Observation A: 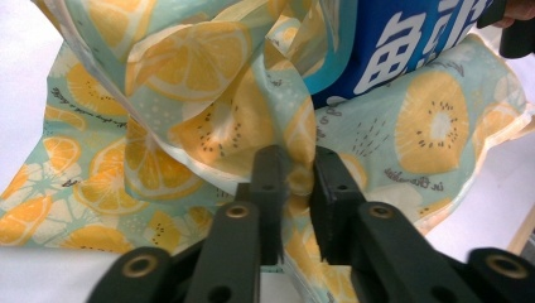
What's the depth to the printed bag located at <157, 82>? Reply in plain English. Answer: The camera is separated from the printed bag located at <157, 82> by 90 mm.
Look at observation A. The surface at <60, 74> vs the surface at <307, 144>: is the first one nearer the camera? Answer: Nope
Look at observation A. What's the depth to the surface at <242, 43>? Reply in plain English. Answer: The z-distance from the camera to the surface at <242, 43> is 88 mm.
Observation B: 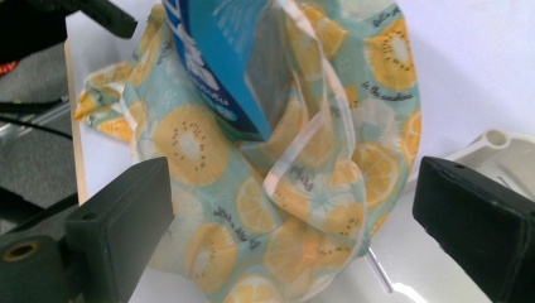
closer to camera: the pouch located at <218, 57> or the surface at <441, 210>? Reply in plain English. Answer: Of the pouch located at <218, 57> and the surface at <441, 210>, the lower depth value goes to the surface at <441, 210>.
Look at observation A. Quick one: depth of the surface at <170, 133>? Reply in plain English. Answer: The camera sees the surface at <170, 133> at a depth of 101 mm.
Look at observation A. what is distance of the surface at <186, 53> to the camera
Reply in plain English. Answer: From the lens, the surface at <186, 53> is about 85 mm away.
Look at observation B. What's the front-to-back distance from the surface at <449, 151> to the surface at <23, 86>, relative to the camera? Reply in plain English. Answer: How much farther the surface at <23, 86> is than the surface at <449, 151> from the camera: 1132 mm.
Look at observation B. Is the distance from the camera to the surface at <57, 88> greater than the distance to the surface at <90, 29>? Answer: Yep
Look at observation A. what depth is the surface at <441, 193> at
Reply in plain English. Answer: From where the picture was taken, the surface at <441, 193> is about 138 mm away.
